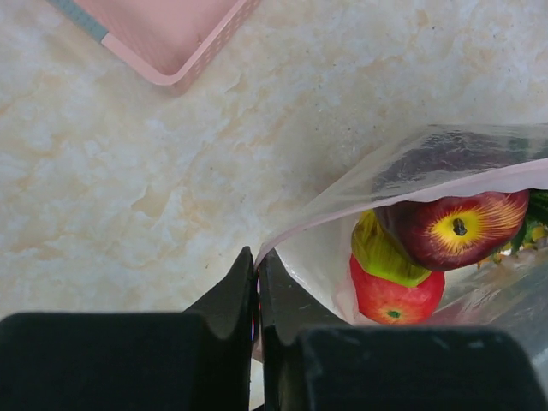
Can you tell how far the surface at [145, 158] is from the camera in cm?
36.6 centimeters.
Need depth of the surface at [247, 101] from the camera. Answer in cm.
38.0 centimeters.
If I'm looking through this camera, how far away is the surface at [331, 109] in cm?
39.4 centimeters.
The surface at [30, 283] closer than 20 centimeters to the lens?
No.
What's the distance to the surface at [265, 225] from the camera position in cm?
38.7 centimeters.
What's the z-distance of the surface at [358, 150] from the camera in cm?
40.0 centimeters.
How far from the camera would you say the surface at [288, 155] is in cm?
38.8 centimeters.
